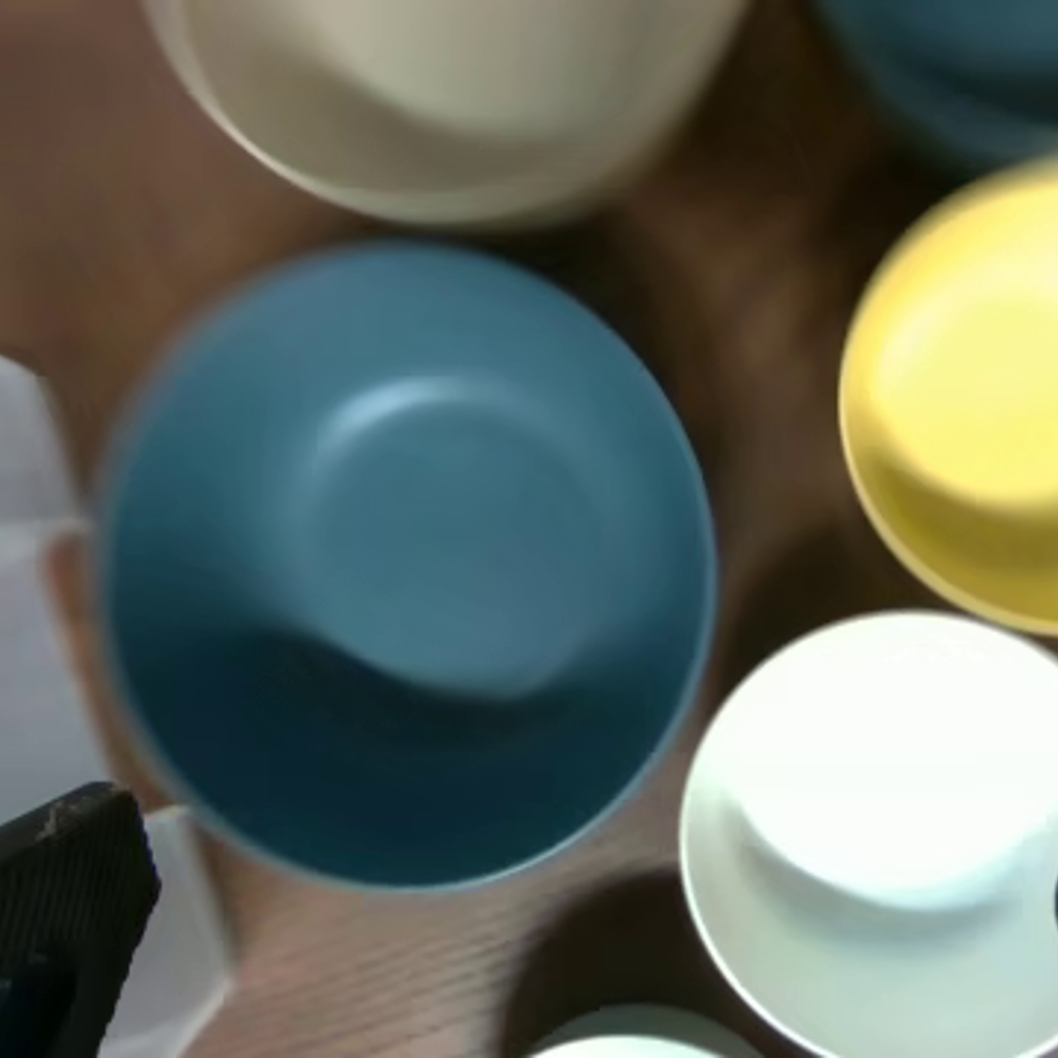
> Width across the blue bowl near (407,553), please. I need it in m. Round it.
0.17 meters
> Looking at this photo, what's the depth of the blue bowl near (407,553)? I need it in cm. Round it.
31 centimeters
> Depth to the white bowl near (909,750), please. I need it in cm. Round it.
29 centimeters
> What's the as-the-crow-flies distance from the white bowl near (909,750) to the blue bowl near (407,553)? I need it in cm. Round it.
17 centimeters
